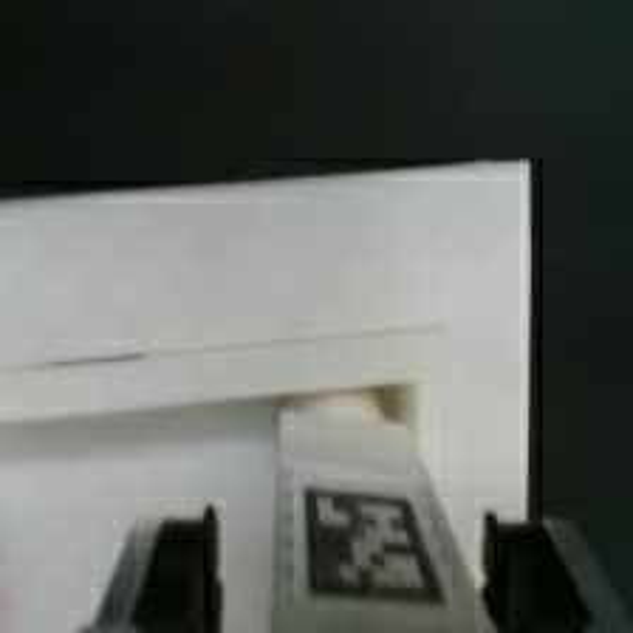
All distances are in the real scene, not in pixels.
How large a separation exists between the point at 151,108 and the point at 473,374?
9.3 cm

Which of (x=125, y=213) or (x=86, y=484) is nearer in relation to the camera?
(x=125, y=213)

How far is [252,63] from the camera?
12.4 centimetres

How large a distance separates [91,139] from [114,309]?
38 millimetres

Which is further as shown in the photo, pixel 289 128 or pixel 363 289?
pixel 289 128

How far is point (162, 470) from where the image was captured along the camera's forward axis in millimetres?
132

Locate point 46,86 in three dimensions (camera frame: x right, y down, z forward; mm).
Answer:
(-74, -34, 121)

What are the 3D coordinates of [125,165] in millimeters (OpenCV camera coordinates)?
(-54, -23, 124)

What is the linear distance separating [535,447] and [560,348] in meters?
0.019

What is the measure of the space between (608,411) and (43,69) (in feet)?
0.572

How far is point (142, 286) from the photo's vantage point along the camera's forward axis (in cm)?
10.0

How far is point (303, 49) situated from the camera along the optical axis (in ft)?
0.407

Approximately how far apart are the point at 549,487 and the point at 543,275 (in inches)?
1.50

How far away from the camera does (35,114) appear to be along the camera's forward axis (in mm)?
121

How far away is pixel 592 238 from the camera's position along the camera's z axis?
0.134 meters

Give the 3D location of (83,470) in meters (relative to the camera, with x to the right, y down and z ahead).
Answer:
(-0.069, 0.026, 0.130)

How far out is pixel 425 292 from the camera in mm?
103

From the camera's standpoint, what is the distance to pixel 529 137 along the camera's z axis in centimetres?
13.0

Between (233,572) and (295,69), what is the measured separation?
3.38 inches

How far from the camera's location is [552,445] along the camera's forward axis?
0.140 meters
